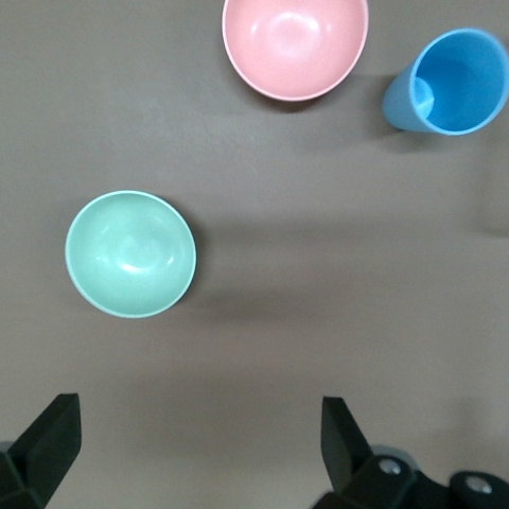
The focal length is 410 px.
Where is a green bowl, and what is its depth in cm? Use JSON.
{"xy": [130, 248], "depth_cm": 47.3}
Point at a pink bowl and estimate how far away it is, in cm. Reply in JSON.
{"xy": [294, 48], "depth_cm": 42.2}
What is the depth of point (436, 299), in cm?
49.0
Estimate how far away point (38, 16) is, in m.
0.425
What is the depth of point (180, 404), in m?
0.521
